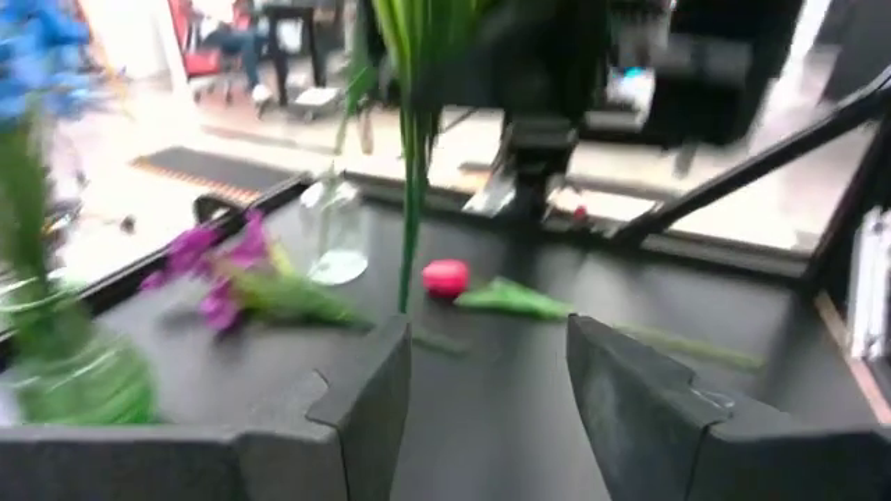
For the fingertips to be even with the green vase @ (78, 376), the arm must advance 150 mm.
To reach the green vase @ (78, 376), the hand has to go left.
